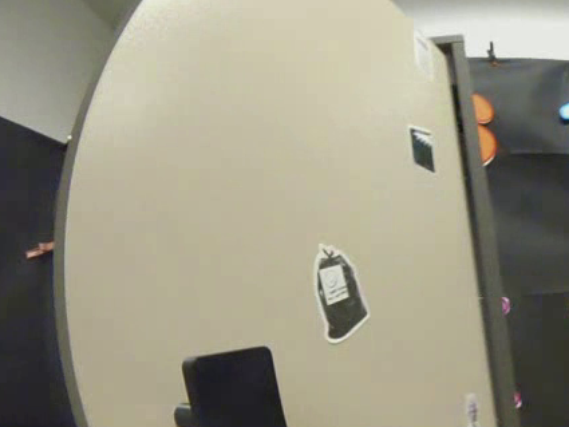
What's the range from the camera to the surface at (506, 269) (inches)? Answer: 30.0 in
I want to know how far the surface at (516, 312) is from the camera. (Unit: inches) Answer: 28.9 in
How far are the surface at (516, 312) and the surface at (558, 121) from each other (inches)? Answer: 20.2 in
